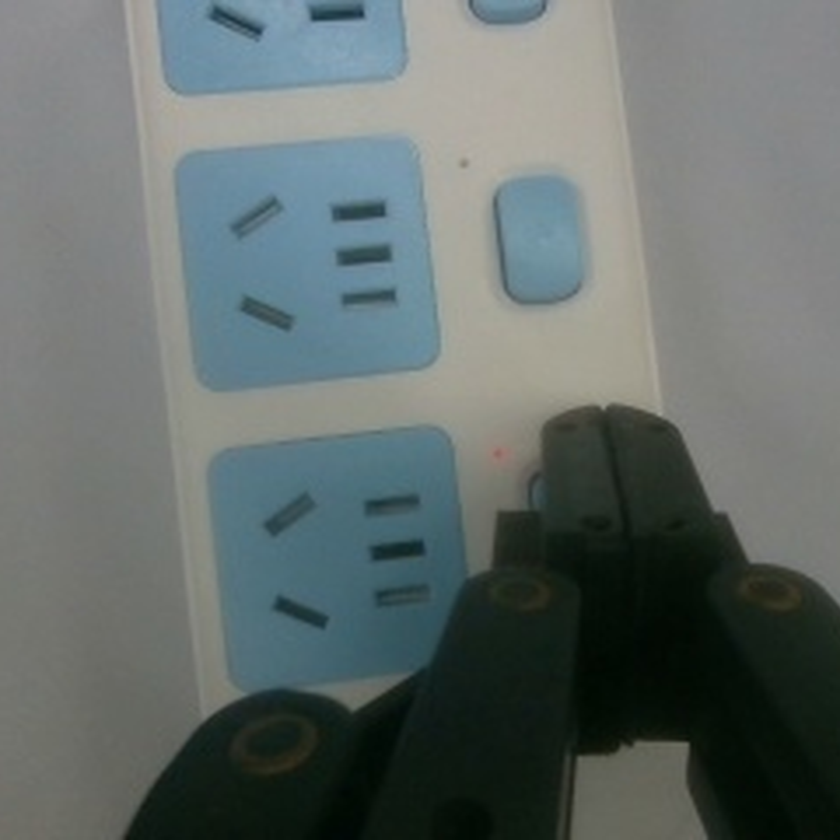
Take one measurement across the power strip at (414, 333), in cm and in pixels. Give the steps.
Physical span ≈ 6.9 cm
Endpoints: (161, 360), (645, 310)
Span in pixels = √((645 − 161)² + (360 − 310)²) = 487 px
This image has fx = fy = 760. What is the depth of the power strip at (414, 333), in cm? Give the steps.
Distance from the camera = focal length × physical span ÷ span in pixels = 760 × 6.9 ÷ 487 = 10.8 cm
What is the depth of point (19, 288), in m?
0.132
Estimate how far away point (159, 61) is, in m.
0.107
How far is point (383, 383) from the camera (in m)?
0.108
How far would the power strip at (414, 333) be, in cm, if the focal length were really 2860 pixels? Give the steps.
Distance from the camera = focal length × physical span ÷ span in pixels = 2860 × 6.9 ÷ 487 = 40.5 cm
